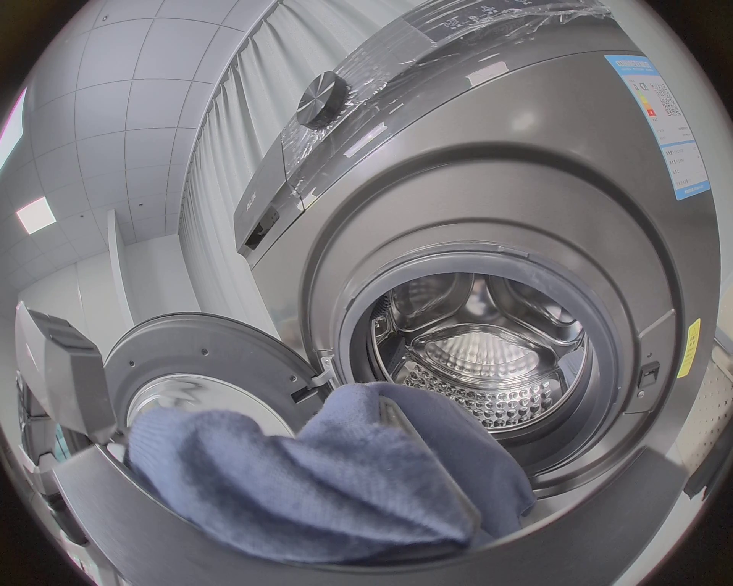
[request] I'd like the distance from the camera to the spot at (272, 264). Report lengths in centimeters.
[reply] 28.0
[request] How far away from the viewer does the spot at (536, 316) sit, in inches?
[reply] 13.6
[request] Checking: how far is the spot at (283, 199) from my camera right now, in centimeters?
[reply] 21.0
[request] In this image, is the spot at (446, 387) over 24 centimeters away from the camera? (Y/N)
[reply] Y
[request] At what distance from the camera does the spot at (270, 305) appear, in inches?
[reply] 12.9
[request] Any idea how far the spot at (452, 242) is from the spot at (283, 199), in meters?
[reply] 0.191
